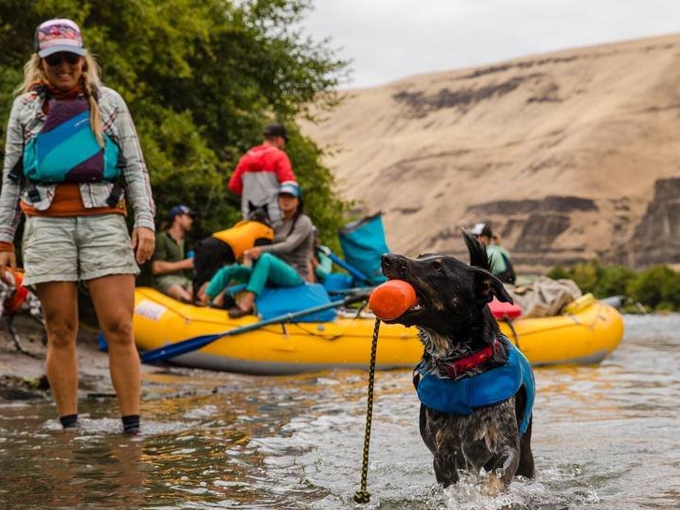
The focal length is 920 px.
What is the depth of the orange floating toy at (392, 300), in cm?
389.3
